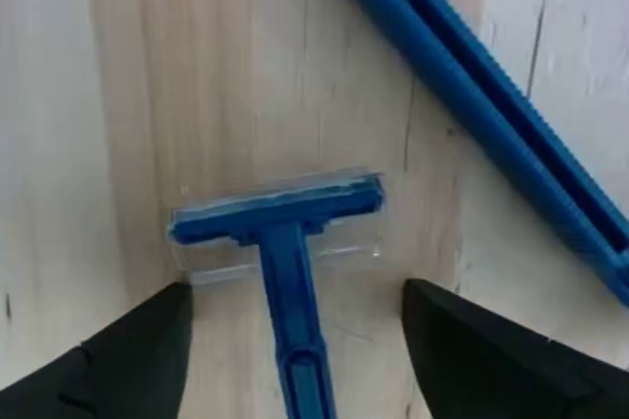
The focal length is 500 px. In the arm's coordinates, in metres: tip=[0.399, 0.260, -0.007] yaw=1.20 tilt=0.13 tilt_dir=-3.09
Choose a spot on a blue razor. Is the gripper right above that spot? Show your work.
Blue razor: pixel (286, 282)
Spot straight below the gripper: (309, 309)
Offset right in the image ≈ -0.005 m
Offset up in the image ≈ 0.012 m
Image right, in the arm's axes = (cos(yaw), sin(yaw)) = (cos(1.20), sin(1.20)) = (0.362, 0.932)
Image up, in the arm's axes = (-sin(yaw), cos(yaw)) = (-0.932, 0.362)
Move = offset right * image right + offset up * image up = -0.005 * (0.362, 0.932) + 0.012 * (-0.932, 0.362) = (-0.013, 0.000) m
Target = tip + move = (0.399, 0.260) + (-0.013, 0.000) = (0.386, 0.260) m
Distance to move = sqrt((-0.013)^2 + 0.000^2) = 0.013 m
Lined up (within 0.02 m)? 0.013 < 0.02, so yes
